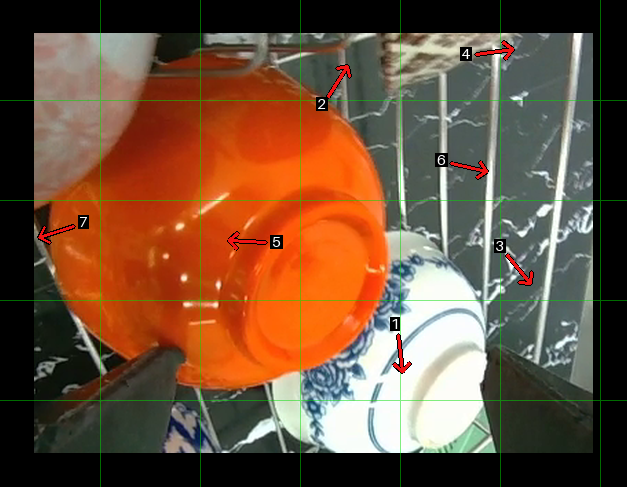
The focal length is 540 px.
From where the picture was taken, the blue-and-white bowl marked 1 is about 0.211 m away.
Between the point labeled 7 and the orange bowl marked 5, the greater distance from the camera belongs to the point labeled 7.
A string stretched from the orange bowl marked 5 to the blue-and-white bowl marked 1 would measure 0.107 m.
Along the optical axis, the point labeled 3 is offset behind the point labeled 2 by 0.177 m.
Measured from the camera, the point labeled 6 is 0.334 m away.
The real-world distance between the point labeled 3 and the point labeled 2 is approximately 0.261 m.
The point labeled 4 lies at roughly 0.312 m from the camera.
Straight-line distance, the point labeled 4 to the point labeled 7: 0.265 m.
